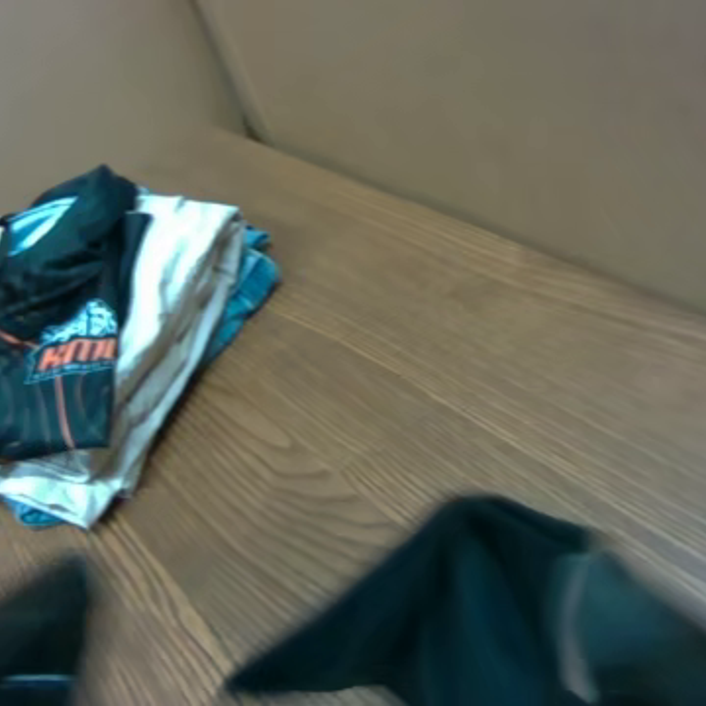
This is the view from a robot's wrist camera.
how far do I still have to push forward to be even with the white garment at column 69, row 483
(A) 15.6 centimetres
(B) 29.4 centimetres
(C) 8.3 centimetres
(B)
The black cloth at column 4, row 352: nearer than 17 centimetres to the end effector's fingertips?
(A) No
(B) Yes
(A)
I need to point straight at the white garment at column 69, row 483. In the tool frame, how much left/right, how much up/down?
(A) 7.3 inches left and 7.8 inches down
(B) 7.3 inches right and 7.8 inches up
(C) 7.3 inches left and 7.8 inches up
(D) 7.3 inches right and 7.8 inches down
(A)
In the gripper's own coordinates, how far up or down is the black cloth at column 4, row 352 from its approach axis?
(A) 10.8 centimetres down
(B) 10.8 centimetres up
(A)
